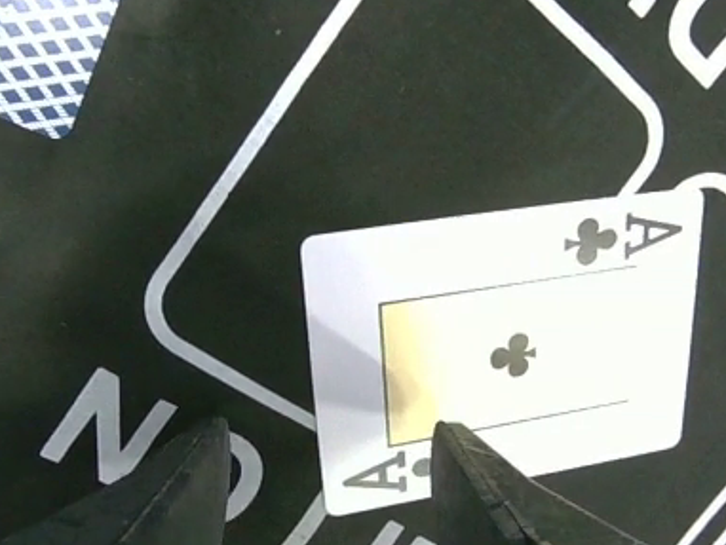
[request] In this picture, how far from the camera is pixel column 151, row 209? (Unit: inches) Answer in JSON.
[reply] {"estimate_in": 5.3}
[request] In this picture, how far from the camera is pixel column 308, row 414? (Unit: inches) Answer in JSON.
[reply] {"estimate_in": 6.0}
[request] In this picture, how far from the camera is pixel column 339, row 238? (Unit: inches) Answer in JSON.
[reply] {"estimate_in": 5.7}
[request] In this picture, how far from the camera is pixel column 202, row 285? (Unit: inches) Answer in JSON.
[reply] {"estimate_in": 5.5}
[request] In this picture, how far from the camera is pixel column 725, row 481? (Unit: inches) Answer in JSON.
[reply] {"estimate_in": 7.3}
[request] In this picture, how far from the camera is pixel column 57, row 141? (Unit: inches) Answer in JSON.
[reply] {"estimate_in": 5.0}
[request] Based on this photo, what's the distance between pixel column 57, row 141 and pixel column 308, row 414? (Unit: inches) Answer in JSON.
[reply] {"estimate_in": 2.7}
[request] In this picture, how far from the camera is pixel column 717, row 162? (Unit: inches) Answer in JSON.
[reply] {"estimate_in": 6.4}
